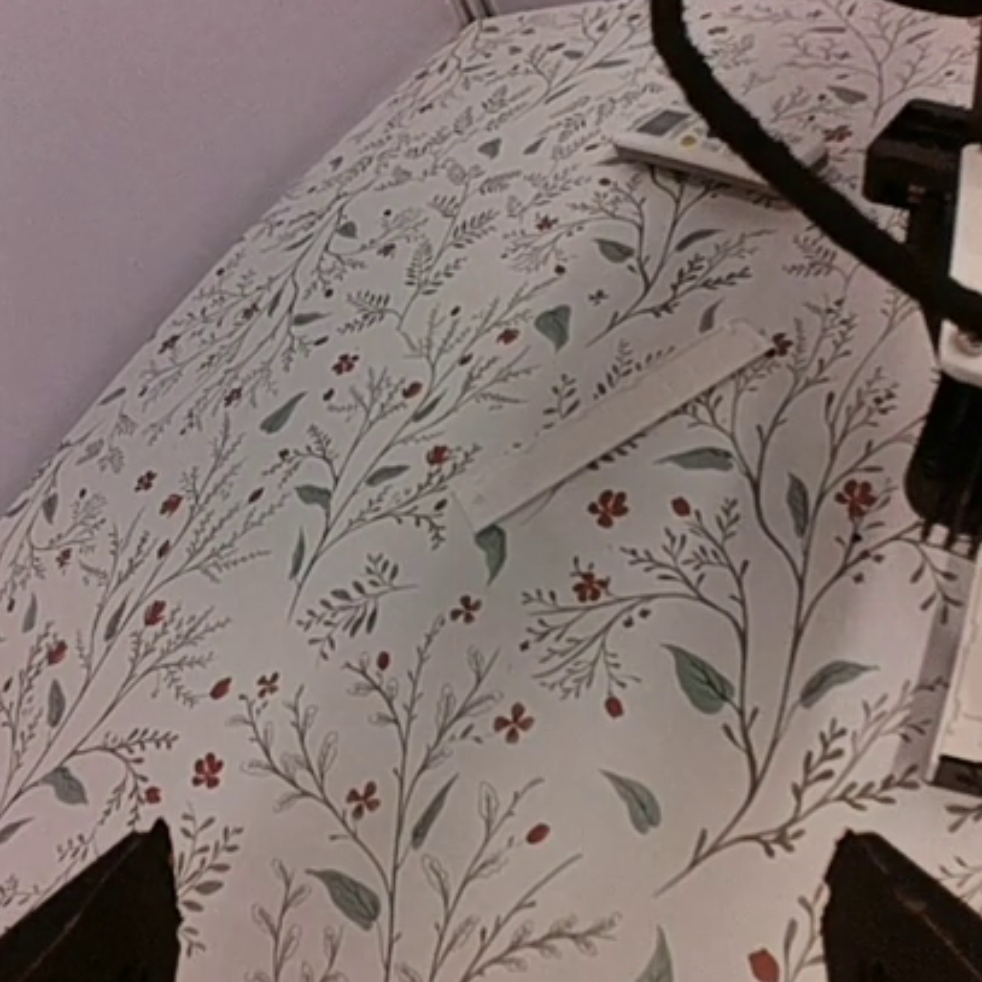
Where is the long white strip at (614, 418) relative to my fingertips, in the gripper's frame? right by 0.047 m, down by 0.042 m, forward by 0.259 m
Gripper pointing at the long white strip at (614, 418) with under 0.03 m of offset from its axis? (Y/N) N
